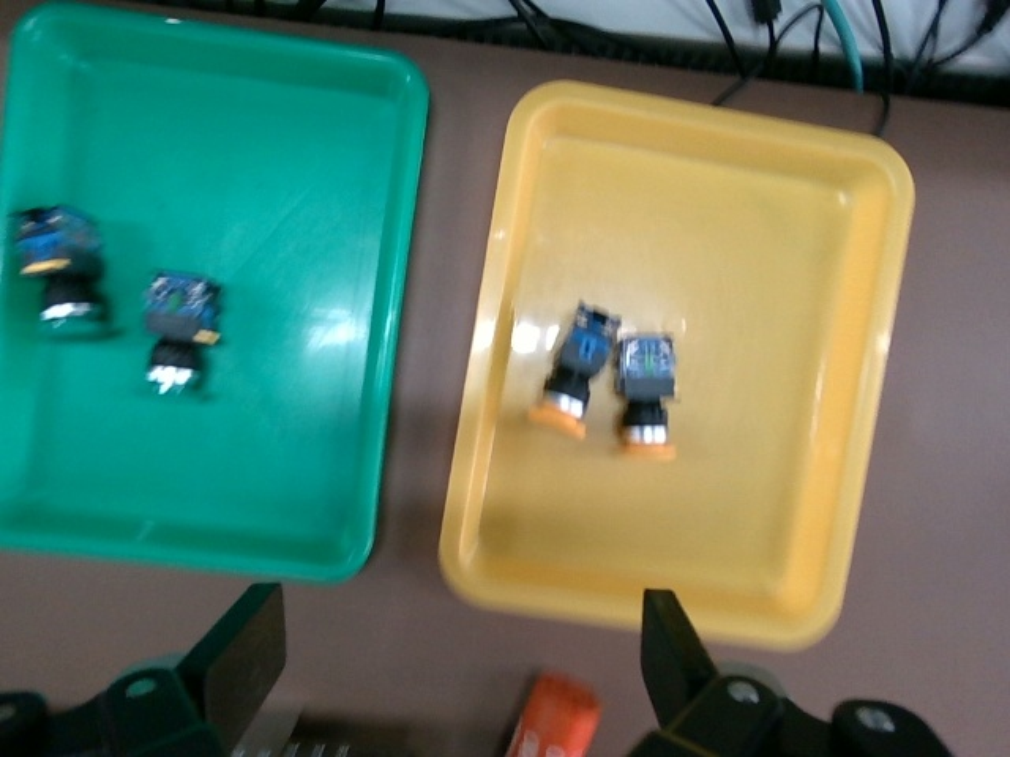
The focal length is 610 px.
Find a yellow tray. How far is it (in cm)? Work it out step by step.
Location: (742, 235)
Opposite edges: (633, 625), (719, 109)
Size in the image = √((719 - 633)² + (625 - 109)²) = 523 px
True size ≈ 33.6 cm
Distance from the camera = focal length · true size / size in the image = 610 · 33.6 / 523 = 39.2 cm
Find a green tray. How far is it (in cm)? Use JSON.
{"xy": [243, 158], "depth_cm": 40.0}
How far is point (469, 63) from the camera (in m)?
0.406
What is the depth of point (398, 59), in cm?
37.6
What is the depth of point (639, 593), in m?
0.407
